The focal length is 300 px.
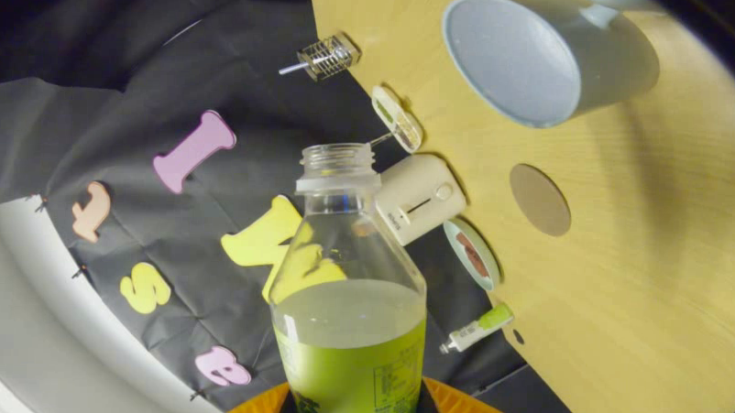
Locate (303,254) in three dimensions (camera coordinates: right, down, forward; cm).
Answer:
(-2.1, 1.8, 9.6)

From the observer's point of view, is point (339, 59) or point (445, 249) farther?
point (445, 249)

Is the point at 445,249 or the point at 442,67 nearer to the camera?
the point at 442,67

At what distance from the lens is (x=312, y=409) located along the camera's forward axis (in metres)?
0.09

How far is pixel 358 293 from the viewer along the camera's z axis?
0.288 feet

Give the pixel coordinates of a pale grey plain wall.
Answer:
[3,327]

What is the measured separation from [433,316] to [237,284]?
655 mm

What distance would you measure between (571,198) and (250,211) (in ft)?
2.61

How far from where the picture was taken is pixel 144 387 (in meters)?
0.88

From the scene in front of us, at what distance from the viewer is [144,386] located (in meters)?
0.88

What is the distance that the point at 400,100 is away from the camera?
0.57 metres

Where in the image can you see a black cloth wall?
[168,35]

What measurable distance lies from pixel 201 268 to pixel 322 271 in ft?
3.04

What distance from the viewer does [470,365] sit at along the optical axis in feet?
3.02

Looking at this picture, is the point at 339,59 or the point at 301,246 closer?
the point at 301,246

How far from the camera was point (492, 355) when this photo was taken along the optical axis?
3.011 feet

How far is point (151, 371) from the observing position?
0.91 metres

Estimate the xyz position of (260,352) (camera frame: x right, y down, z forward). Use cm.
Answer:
(-39.1, 58.9, 89.2)

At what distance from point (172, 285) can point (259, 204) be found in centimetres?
47.6
